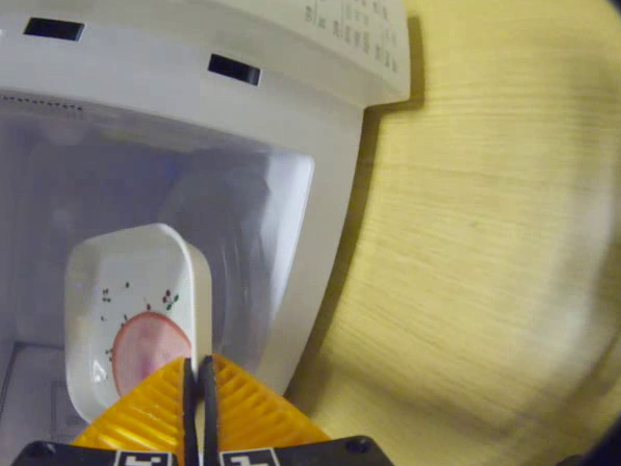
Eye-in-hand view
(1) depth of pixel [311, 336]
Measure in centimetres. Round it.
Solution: 21 centimetres.
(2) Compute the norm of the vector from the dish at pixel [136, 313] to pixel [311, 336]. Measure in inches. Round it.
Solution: 4 inches.
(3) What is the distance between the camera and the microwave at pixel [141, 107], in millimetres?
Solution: 106 millimetres.
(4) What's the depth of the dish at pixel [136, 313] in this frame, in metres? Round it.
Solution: 0.16 metres.
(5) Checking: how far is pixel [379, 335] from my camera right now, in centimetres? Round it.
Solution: 17 centimetres.
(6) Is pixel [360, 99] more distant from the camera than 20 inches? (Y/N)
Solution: N.
